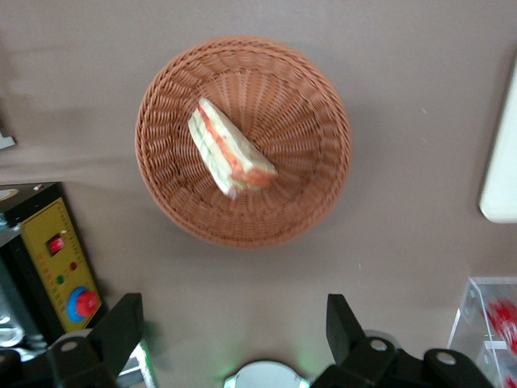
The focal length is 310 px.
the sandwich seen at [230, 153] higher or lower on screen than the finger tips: Higher
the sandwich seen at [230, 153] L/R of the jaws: Left
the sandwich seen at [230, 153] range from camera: 371 mm
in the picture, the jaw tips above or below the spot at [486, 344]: Above
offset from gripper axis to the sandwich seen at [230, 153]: Left: 22 mm / up: 69 mm
